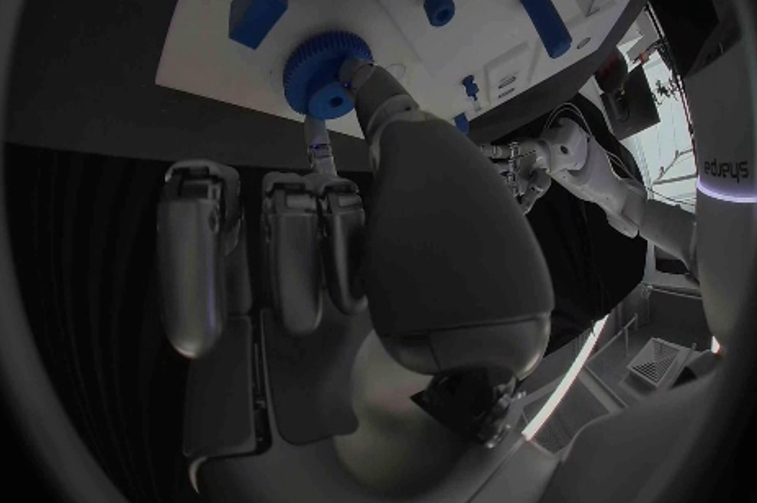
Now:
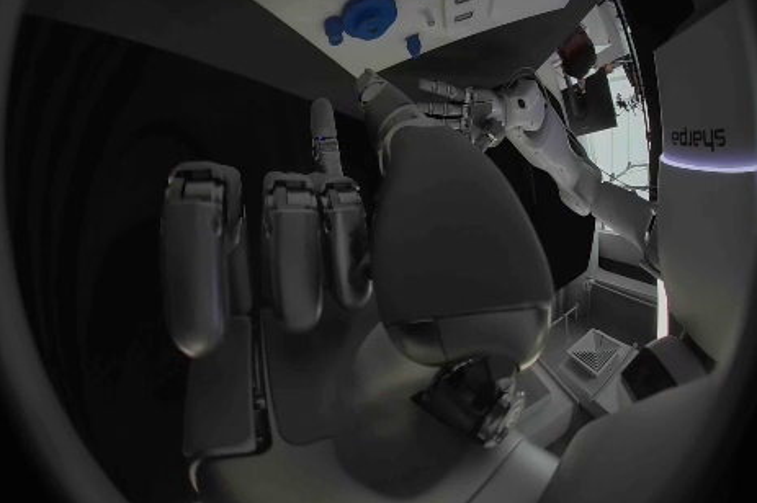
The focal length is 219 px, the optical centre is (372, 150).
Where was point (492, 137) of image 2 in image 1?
[539, 189]
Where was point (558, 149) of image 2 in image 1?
[602, 180]
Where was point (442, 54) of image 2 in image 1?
[486, 122]
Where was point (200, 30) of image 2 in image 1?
[273, 150]
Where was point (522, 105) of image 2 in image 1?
[565, 151]
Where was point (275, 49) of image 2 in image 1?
[339, 151]
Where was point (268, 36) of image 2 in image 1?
[334, 145]
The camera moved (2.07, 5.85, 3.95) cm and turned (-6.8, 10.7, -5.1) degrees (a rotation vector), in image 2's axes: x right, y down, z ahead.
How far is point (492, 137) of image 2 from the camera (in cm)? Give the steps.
In image 1: (539, 189)
Lens distortion: too large to triangulate
Estimated depth ≈ 35.3 cm
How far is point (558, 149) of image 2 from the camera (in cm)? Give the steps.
In image 1: (602, 180)
Lens distortion: too large to triangulate
Estimated depth ≈ 39.9 cm
